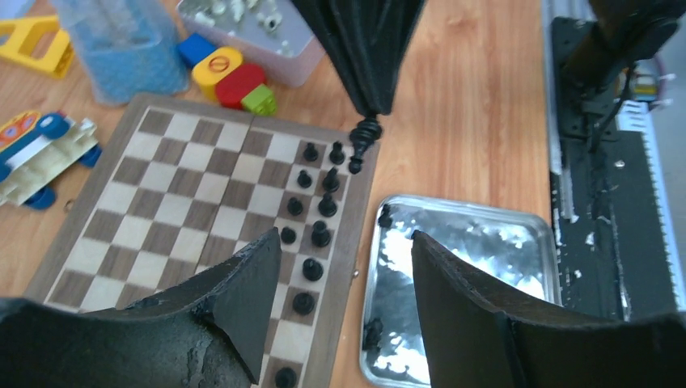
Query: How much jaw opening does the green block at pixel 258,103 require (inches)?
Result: 1.3 in
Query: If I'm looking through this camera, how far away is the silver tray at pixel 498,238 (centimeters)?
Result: 37.0 cm
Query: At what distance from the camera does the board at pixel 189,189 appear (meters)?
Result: 0.356 m
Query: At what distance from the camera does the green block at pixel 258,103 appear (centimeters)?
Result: 39.2 cm
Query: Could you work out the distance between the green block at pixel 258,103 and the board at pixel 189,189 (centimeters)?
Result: 12.1 cm
